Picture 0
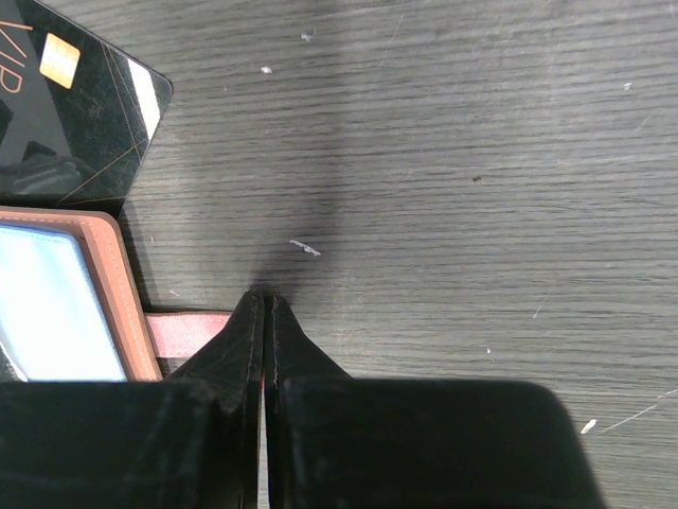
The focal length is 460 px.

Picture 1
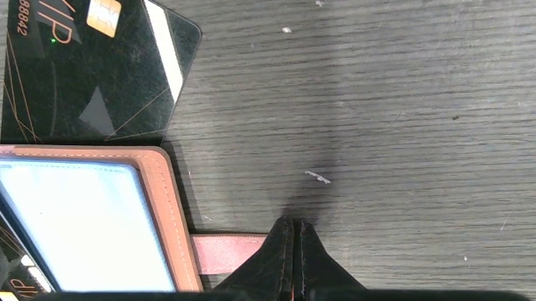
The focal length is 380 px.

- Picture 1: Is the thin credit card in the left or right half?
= left
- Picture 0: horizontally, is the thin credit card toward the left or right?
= left
